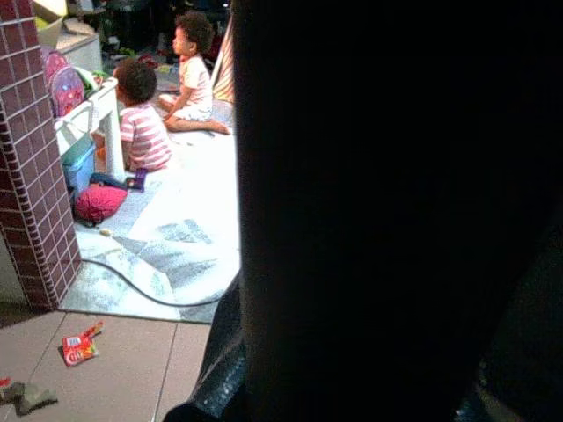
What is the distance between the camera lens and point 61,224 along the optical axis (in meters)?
0.925

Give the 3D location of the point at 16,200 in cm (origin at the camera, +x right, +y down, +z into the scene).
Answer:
(-54.8, -1.6, 73.8)

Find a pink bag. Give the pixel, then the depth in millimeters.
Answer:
(99, 200), 1238 millimeters

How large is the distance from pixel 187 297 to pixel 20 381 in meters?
0.420

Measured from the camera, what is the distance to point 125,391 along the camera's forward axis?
0.828 m

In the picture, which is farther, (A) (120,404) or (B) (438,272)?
(A) (120,404)

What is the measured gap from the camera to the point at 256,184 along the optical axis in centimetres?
6.4

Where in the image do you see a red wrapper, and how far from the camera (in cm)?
[79,347], 88.4 cm

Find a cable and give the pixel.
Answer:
(145, 294)

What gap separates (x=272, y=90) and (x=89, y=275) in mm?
1173

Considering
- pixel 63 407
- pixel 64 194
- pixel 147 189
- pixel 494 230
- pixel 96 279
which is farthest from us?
pixel 147 189

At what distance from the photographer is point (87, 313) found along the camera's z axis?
3.163 feet

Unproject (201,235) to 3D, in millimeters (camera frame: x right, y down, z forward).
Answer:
(-293, 99, 1304)

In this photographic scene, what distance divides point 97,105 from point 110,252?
46.8 cm

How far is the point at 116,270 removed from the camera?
3.607 ft

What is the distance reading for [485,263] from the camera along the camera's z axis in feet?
0.204

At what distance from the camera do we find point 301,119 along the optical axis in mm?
62

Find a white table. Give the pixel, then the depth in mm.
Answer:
[92,119], 1110 mm

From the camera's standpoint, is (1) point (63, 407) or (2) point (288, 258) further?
(1) point (63, 407)

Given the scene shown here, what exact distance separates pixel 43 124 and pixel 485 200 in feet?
3.033

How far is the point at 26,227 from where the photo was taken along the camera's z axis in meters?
0.784
